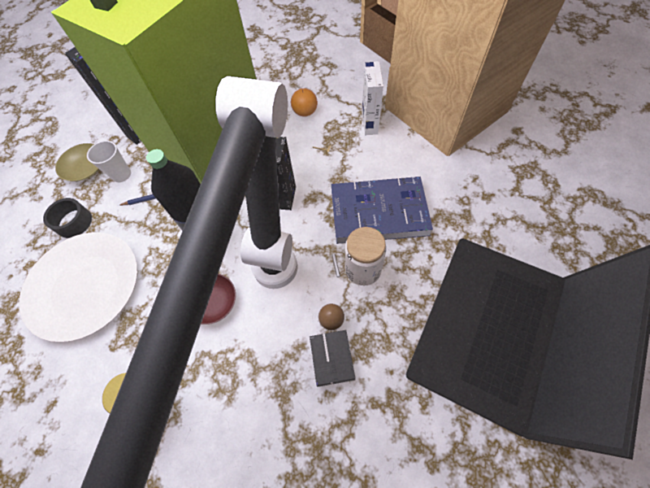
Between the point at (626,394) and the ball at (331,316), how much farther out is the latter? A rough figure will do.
228 millimeters
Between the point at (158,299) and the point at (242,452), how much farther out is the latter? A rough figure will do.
262 millimeters
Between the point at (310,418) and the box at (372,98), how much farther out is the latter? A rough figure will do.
206 millimeters
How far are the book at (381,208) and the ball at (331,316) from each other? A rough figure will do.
302 millimeters
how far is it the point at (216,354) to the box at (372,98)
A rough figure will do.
716 millimeters
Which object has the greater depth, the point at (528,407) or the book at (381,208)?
the book at (381,208)
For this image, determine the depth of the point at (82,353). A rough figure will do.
811 millimeters
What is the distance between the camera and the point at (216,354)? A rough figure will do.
796 millimeters
